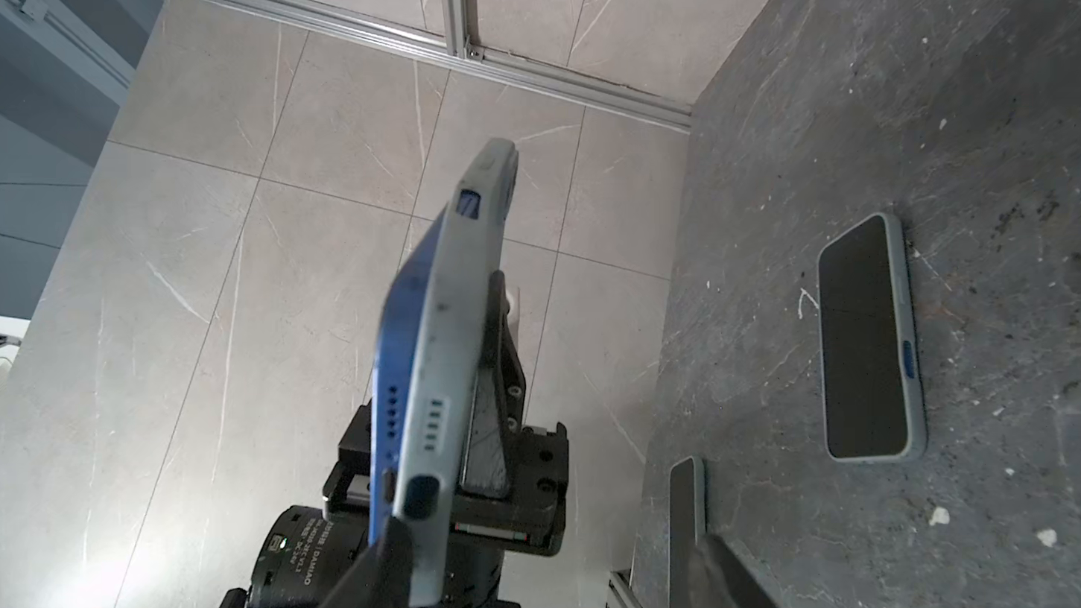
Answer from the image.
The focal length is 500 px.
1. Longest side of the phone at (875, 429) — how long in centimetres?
14.9 cm.
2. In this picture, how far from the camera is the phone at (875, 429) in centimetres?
30.3 cm.
